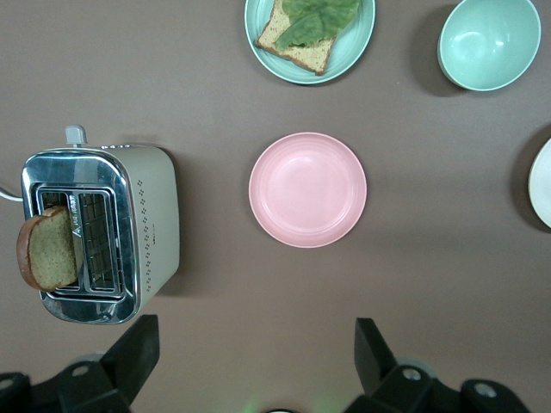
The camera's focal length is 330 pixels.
planar end effector move to the toaster at (x=115, y=189) = left 19.8 cm, up 6.5 cm
horizontal and vertical TCP correction for the pink plate at (x=306, y=185) = right 6.0 cm, up 6.8 cm
the pink plate at (x=306, y=185) depth = 58.4 cm
remaining stroke from the jaw tips to the toaster at (x=115, y=189) = 26.7 cm
